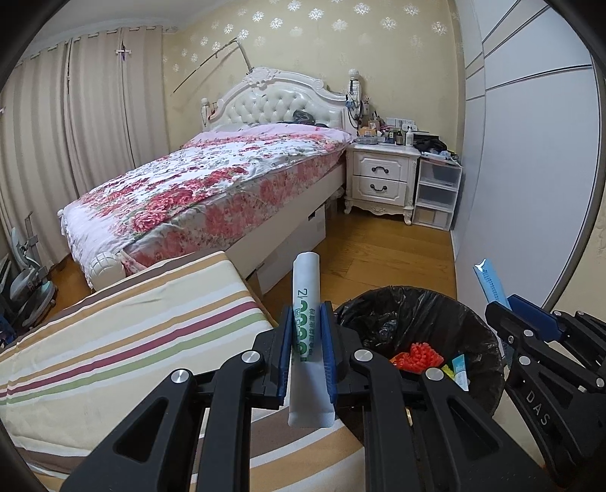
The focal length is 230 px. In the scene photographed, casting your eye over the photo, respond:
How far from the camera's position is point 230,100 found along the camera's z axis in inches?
80.80

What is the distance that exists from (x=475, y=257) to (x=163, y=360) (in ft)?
3.716

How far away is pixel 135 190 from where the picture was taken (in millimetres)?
757

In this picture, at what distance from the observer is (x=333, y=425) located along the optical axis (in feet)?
0.460

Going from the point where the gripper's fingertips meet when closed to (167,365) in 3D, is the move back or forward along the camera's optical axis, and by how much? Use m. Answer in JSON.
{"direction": "forward", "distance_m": 0.053}

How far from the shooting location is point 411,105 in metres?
1.483

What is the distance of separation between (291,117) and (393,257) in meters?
1.543

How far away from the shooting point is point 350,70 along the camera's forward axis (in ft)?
4.793

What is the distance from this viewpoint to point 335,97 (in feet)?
5.427

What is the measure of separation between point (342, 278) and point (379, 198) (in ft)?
2.493

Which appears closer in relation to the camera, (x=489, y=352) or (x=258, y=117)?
(x=489, y=352)

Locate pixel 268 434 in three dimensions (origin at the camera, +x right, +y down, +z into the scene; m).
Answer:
(-0.029, 0.137, 0.136)

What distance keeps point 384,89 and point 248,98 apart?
1.349 meters

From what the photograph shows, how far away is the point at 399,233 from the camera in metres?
1.561

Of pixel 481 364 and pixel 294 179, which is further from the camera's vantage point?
pixel 294 179

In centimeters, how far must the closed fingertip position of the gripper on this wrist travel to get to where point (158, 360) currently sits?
18.0

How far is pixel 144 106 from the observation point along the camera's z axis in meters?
1.919

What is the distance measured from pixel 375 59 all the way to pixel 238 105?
1.468 m

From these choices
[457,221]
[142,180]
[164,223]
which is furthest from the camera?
[457,221]

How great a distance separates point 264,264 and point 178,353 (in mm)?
874

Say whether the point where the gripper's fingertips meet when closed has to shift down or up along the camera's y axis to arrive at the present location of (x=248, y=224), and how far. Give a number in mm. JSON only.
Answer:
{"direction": "up", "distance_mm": 144}

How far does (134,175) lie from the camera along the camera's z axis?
1115 mm

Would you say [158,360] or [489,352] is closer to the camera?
[158,360]

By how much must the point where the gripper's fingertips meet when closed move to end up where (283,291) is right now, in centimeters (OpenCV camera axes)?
(-11.8, 15.7, 103.9)

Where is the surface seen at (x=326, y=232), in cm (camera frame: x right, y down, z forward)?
(13.8, -14.9, 160.6)

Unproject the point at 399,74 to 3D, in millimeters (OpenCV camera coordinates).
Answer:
(767, -1484, 1370)

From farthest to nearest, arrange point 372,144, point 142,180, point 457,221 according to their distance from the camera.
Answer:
1. point 372,144
2. point 457,221
3. point 142,180
